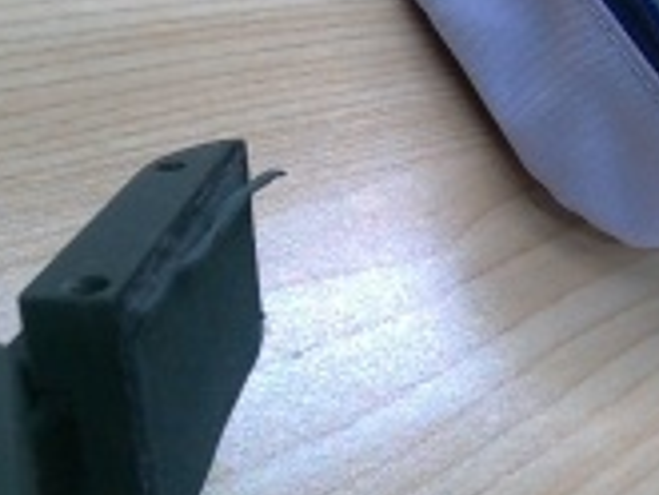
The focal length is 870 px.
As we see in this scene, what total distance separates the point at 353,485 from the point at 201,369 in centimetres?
5.8

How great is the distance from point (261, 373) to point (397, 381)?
0.022 metres

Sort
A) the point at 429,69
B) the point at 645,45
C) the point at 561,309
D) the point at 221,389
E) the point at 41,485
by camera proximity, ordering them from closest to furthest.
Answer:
1. the point at 41,485
2. the point at 221,389
3. the point at 645,45
4. the point at 561,309
5. the point at 429,69

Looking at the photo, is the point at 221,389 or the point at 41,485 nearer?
the point at 41,485

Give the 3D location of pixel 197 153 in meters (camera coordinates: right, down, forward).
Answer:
(-0.014, -0.010, 0.097)

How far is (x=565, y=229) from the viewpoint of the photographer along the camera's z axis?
169 mm

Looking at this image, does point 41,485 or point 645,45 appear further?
point 645,45

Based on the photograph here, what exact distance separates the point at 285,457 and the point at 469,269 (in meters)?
0.049

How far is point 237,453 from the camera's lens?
0.133 meters

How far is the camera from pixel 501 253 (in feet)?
0.532

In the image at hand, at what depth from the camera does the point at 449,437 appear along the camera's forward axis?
0.466ft

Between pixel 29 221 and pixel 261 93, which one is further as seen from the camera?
pixel 261 93

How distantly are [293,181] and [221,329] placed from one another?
0.072 meters

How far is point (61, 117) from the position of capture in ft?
0.500

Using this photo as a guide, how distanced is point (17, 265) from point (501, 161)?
0.090 metres

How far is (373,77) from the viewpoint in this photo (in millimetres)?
175

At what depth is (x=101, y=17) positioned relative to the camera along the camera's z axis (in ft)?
0.539

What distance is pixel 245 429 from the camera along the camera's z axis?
13.5 cm

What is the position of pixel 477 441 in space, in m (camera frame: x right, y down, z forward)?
(0.025, 0.032, 0.143)

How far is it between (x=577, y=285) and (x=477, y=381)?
1.23 inches

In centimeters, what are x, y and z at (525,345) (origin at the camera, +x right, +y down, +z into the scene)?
(3.6, 1.8, 15.4)

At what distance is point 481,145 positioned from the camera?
17.4cm

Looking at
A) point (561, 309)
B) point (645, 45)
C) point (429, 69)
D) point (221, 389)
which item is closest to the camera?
point (221, 389)
